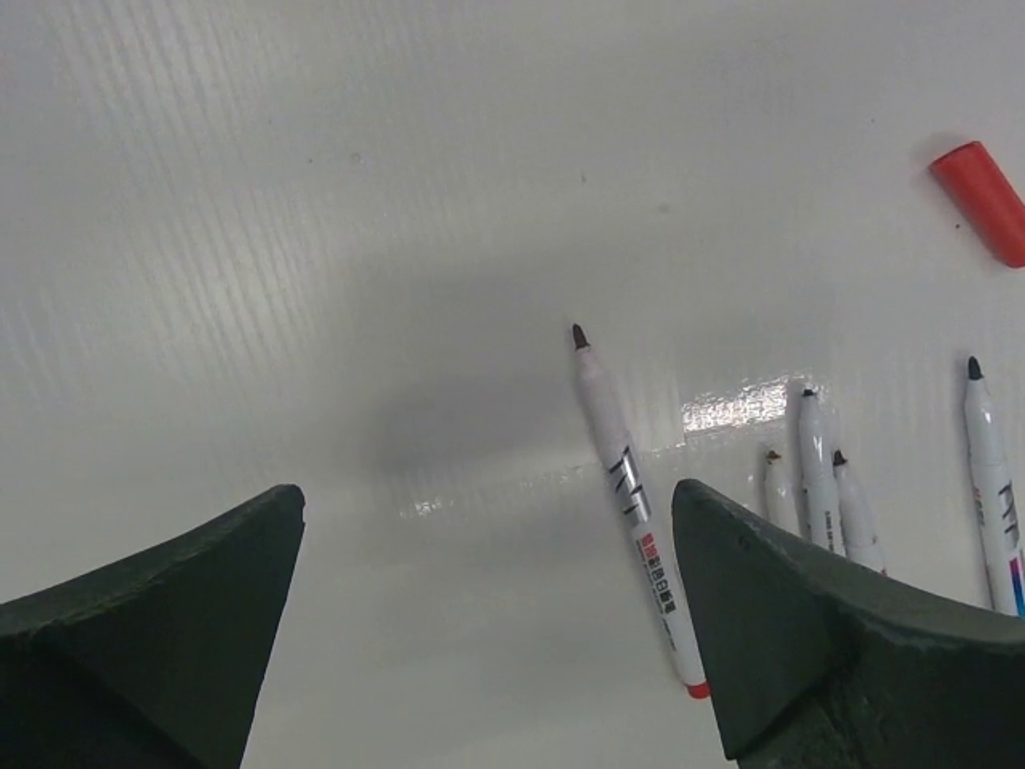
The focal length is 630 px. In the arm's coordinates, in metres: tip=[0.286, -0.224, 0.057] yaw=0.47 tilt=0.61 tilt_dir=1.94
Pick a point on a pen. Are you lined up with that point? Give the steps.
Pen: pixel (610, 433)
Where the gripper would land if lowered vertically: (481, 444)
Offset right in the picture ~ 0.038 m
Offset up in the picture ~ 0.003 m
Picture right, in the arm's axes = (cos(yaw), sin(yaw)) = (cos(0.47), sin(0.47)) = (0.892, 0.453)
Picture up, in the arm's axes = (-sin(yaw), cos(yaw)) = (-0.453, 0.892)
Move = offset right * picture right + offset up * picture up = 0.038 * (0.892, 0.453) + 0.003 * (-0.453, 0.892) = (0.033, 0.020) m
Target = tip + move = (0.286, -0.224) + (0.033, 0.020) = (0.319, -0.204) m
Length of the move = sqrt(0.033**2 + 0.020**2) = 0.039 m
Lined up (within 0.02 m)? 0.039 >= 0.02, so no
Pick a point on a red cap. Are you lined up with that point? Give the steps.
Red cap: pixel (969, 175)
Where the gripper would land if lowered vertically: (481, 444)
Offset right in the picture ~ 0.134 m
Offset up in the picture ~ 0.078 m
Picture right, in the arm's axes = (cos(yaw), sin(yaw)) = (cos(0.47), sin(0.47)) = (0.892, 0.453)
Picture up, in the arm's axes = (-sin(yaw), cos(yaw)) = (-0.453, 0.892)
Move = offset right * picture right + offset up * picture up = 0.134 * (0.892, 0.453) + 0.078 * (-0.453, 0.892) = (0.084, 0.130) m
Target = tip + move = (0.286, -0.224) + (0.084, 0.130) = (0.370, -0.094) m
Length of the move = sqrt(0.084**2 + 0.130**2) = 0.155 m
Lined up (within 0.02 m)? 0.155 >= 0.02, so no
